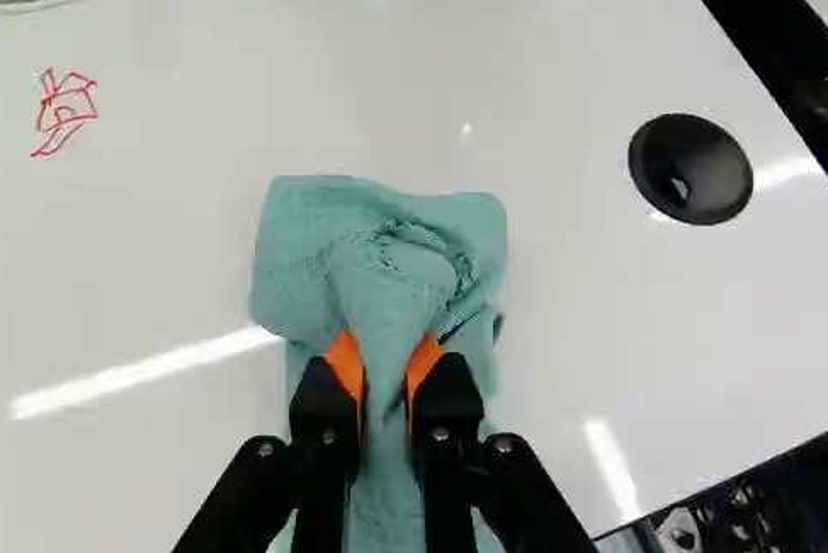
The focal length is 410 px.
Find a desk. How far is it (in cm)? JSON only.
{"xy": [152, 239], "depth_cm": 26.9}
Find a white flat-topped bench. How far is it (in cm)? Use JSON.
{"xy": [135, 514], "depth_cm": 21.7}
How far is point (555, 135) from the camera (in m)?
0.30
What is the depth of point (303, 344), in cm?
19.4
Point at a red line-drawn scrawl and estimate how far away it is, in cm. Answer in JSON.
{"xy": [65, 111], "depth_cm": 29.8}
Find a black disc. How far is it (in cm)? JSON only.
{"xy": [689, 169], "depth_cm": 29.0}
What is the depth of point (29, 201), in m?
0.27
